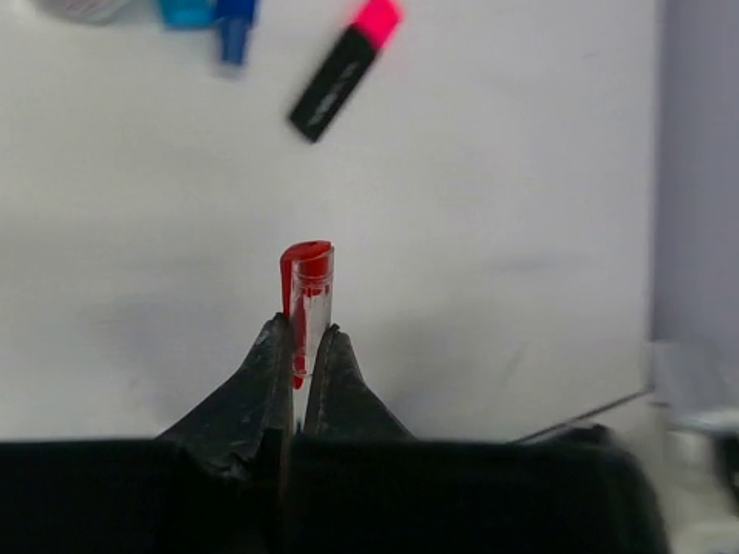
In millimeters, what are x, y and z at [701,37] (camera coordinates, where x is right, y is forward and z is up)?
(338, 632, 245)

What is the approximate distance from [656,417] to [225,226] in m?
0.225

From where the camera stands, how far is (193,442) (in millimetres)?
76

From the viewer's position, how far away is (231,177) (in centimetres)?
32.9

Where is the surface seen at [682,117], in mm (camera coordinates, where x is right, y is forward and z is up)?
(329, 651, 168)

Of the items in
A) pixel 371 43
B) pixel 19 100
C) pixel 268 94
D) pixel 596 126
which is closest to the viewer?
pixel 19 100

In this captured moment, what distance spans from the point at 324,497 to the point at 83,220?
283 millimetres

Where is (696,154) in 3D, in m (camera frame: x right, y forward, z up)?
(0.339, 0.643, 0.127)

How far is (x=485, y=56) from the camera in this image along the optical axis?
455 mm

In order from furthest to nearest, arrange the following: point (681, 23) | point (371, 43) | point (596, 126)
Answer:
point (681, 23), point (596, 126), point (371, 43)

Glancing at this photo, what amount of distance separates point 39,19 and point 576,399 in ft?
1.691

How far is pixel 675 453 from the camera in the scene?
219 millimetres

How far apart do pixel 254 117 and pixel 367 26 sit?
91 millimetres

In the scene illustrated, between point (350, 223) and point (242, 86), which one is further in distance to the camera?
point (350, 223)

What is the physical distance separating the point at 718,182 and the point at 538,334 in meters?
0.276

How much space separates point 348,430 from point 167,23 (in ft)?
0.891

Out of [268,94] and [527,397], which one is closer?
[268,94]

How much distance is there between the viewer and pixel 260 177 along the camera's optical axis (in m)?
0.340

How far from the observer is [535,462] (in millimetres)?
34

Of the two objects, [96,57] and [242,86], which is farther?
[242,86]

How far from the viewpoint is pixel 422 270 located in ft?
1.408

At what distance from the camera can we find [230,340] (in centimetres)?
33.5

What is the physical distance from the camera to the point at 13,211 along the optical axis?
0.260 meters
